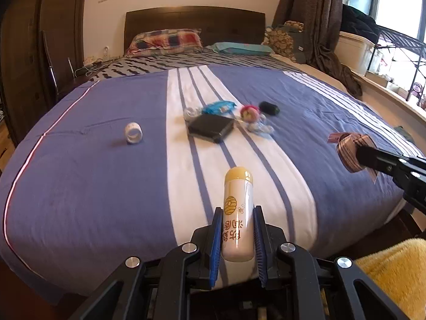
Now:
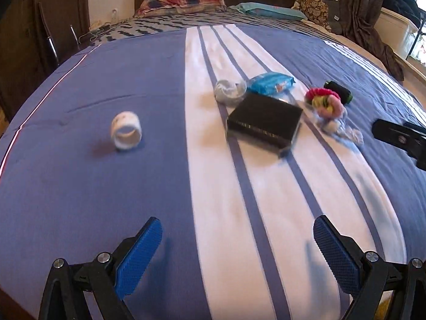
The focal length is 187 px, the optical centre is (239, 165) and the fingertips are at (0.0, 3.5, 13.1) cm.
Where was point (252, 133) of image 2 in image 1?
[200, 132]
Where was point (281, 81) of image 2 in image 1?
[224, 105]
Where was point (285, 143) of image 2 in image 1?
[217, 134]
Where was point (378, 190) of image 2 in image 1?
[282, 157]
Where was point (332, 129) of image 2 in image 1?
[252, 128]
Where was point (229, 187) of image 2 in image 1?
[186, 157]
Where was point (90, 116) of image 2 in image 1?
[103, 129]
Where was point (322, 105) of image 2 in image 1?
[246, 115]
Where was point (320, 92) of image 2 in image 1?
[246, 108]
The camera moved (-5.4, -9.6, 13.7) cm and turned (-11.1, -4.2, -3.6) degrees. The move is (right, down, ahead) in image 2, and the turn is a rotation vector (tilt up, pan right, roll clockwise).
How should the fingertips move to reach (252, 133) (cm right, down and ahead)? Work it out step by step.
Same point in image 1: (200, 132)
Lens distortion: small
Without the rotation = (200, 132) rotated by (11.1, 4.2, 3.6) degrees = (216, 91)
Shift in y = 91 − 133 = -42 px
Pixels from centre = 91 − 165 = -74 px
Depth = (focal length × move down − pixels from centre × move ahead) / shift = (187 × (-9.6) − (-74) × 13.7) / (-42) = (-1795.2 − (-1013.8)) / (-42) = -781.4 / (-42) = 18.6 cm
Right of the camera = (x − centre x) × depth / focal length = (252 − 239) × 18.6 / 187 = 1.3 cm
Down from the camera = (y − centre y) × depth / focal length = (133 − 165) × 18.6 / 187 = -3.2 cm
From the fingertips = (right, down, depth) − fingertips = (1.3, -3.2, 18.6) − (0.0, 3.5, 13.1) = (1.3, -6.7, 5.5) cm
Would closing now pinch that exact spot? no
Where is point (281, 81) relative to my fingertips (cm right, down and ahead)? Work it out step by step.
Same point in image 1: (224, 105)
Lens distortion: too large to triangulate
Depth ≈ 24.6 cm
Right of the camera ≈ 6.0 cm
Down from the camera ≈ -12.2 cm
From the fingertips = (right, down, depth) − fingertips = (6.0, -12.2, 24.6) − (0.0, 3.5, 13.1) = (6.0, -15.7, 11.5) cm
Would closing now pinch that exact spot? no
